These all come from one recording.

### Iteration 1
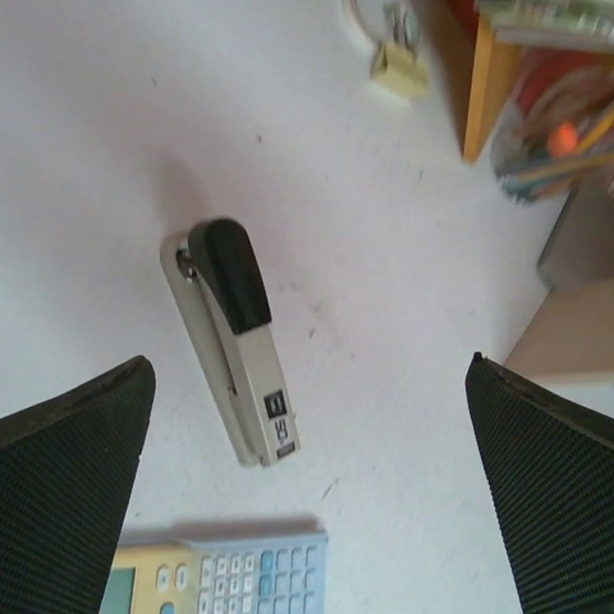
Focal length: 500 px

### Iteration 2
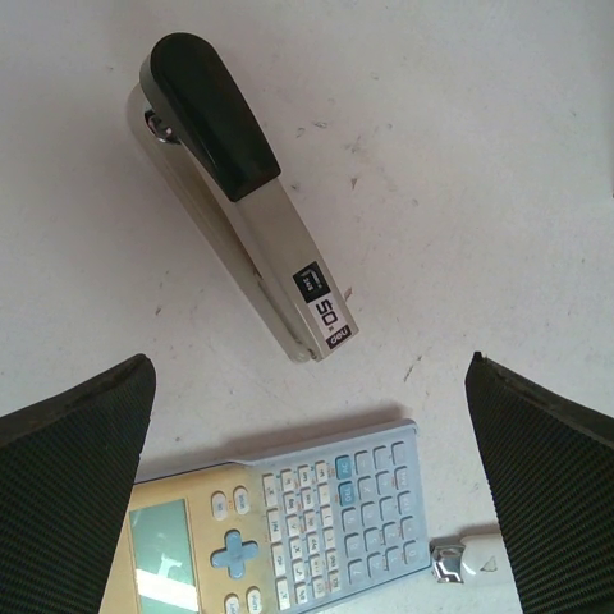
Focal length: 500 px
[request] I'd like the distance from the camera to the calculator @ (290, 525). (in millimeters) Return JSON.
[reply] {"result_mm": 234}

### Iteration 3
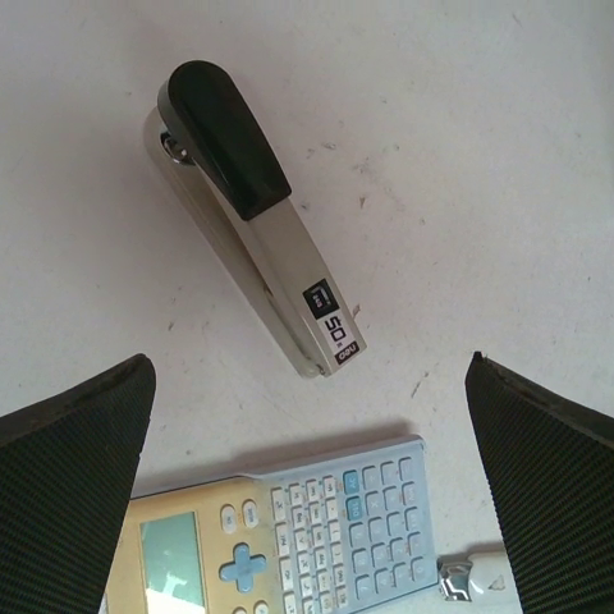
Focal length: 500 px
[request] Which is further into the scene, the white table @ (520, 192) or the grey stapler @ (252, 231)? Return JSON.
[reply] {"result": "white table"}
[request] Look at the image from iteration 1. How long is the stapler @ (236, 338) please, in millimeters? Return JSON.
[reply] {"result_mm": 143}
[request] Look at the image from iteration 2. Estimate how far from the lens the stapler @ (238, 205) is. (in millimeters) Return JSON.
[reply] {"result_mm": 201}
